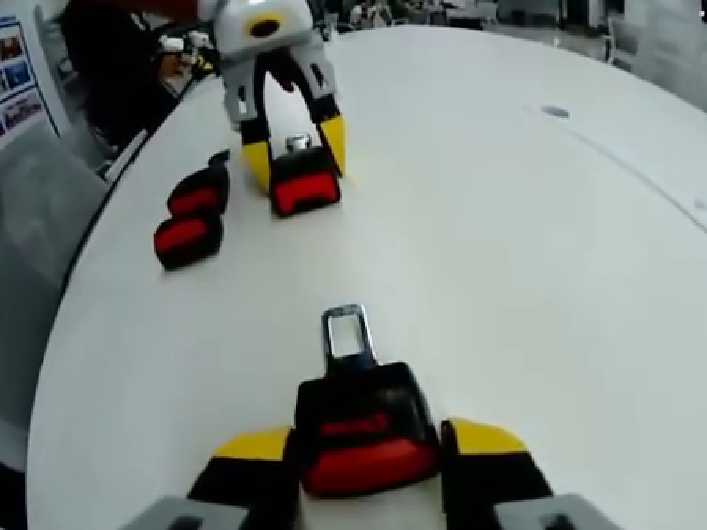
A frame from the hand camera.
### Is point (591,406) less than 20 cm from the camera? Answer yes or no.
yes

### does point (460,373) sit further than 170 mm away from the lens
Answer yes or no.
no

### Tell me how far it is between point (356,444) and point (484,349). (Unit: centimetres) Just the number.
7.7

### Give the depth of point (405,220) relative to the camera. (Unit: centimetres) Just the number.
21.9

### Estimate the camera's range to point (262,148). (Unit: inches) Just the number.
9.9

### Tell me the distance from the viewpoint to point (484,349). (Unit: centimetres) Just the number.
14.2

